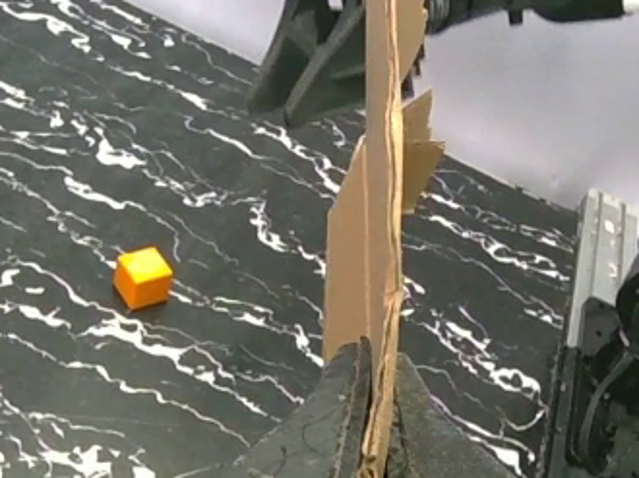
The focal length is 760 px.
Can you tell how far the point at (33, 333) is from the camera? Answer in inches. around 20.0 in
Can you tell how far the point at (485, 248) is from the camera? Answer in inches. around 28.2 in
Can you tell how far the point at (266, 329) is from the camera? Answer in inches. around 22.3 in
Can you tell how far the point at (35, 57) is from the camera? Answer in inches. around 28.7 in
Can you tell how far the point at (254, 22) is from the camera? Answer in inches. around 34.0 in
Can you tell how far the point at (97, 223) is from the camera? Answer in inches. around 23.5 in
